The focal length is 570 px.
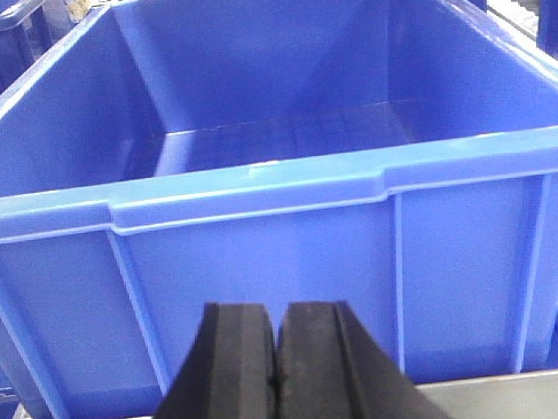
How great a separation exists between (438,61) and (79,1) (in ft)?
1.980

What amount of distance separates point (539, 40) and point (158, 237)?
57.4 cm

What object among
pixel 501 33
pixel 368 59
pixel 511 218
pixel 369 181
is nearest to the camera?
pixel 369 181

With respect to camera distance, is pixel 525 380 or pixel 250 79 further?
pixel 250 79

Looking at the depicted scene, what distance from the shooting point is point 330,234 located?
281 mm

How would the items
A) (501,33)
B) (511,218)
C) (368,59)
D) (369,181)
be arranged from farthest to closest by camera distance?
(368,59) > (501,33) > (511,218) > (369,181)

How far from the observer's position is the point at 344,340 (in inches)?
3.91

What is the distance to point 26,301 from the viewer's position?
0.986ft

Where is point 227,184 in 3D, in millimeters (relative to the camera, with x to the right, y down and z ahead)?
(-23, -11, 256)

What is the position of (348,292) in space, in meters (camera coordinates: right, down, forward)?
(0.037, 0.044, 0.304)

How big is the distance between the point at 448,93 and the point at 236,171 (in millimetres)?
276

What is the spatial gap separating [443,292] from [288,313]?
0.719 feet

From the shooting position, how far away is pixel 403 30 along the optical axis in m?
0.609

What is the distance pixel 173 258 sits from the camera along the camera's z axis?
28.6cm

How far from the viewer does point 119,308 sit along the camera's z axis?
0.306m

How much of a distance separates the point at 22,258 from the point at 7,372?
3.67 inches

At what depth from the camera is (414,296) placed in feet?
1.009

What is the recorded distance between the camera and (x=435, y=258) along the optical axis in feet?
0.963

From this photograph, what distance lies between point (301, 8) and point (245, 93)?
0.403ft

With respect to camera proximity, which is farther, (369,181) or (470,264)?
(470,264)

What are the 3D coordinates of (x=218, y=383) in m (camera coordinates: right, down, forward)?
(-0.009, 0.027, 0.088)

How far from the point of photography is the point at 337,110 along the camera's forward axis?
0.718 meters

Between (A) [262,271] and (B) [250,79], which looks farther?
(B) [250,79]
